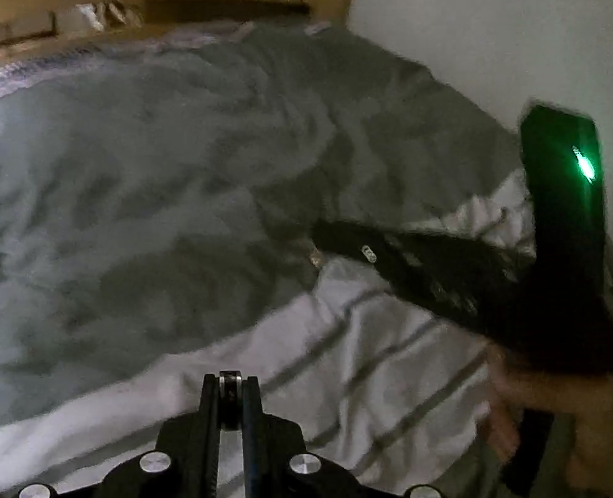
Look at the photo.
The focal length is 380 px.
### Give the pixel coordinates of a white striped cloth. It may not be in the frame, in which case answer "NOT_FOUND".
(361,358)

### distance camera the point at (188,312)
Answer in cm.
27.6 centimeters.

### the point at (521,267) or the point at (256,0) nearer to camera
The point at (521,267).

